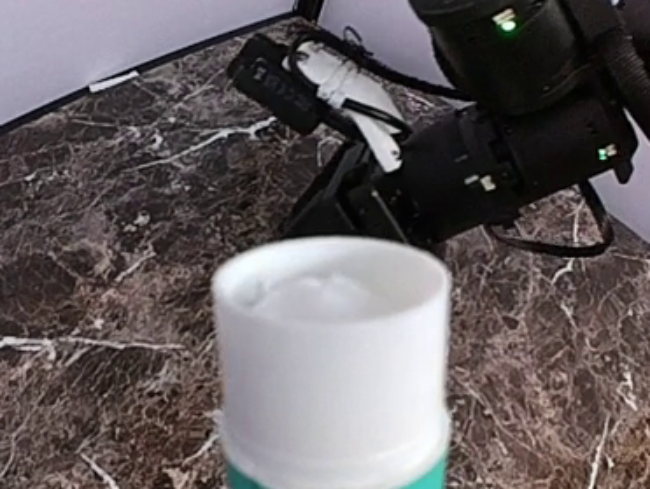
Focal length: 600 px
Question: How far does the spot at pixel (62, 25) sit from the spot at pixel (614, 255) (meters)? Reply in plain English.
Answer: They're about 0.644 m apart.

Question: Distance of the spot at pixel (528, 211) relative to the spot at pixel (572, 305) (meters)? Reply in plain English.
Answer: I'd say 0.133 m.

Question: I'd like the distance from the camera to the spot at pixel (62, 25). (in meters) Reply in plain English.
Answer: That's 0.526 m.

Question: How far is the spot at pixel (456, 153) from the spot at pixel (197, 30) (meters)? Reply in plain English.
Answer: roughly 0.552 m

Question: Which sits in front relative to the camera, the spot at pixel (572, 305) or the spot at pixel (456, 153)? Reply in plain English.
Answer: The spot at pixel (456, 153) is closer to the camera.

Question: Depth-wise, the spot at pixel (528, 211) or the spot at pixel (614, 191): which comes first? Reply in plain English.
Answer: The spot at pixel (528, 211), it seems.

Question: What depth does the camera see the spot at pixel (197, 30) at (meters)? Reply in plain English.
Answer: Its depth is about 0.721 m.

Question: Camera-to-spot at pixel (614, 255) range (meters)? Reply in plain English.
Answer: Approximately 0.646 m.

